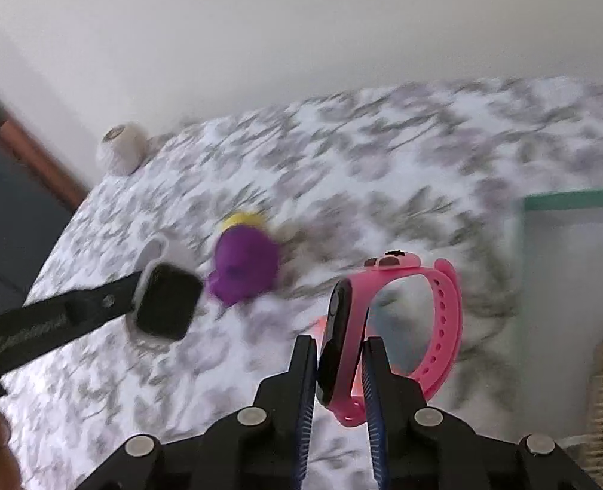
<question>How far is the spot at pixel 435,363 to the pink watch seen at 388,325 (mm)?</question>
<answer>around 104 mm</answer>
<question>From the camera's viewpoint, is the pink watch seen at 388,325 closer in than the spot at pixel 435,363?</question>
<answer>nope</answer>
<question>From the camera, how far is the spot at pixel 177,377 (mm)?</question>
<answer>around 304 mm</answer>
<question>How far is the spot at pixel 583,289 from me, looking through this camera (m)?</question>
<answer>around 0.175 m</answer>
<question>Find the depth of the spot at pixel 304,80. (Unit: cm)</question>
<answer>around 49.3 cm</answer>
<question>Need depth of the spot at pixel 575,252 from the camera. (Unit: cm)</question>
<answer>around 18.9 cm</answer>
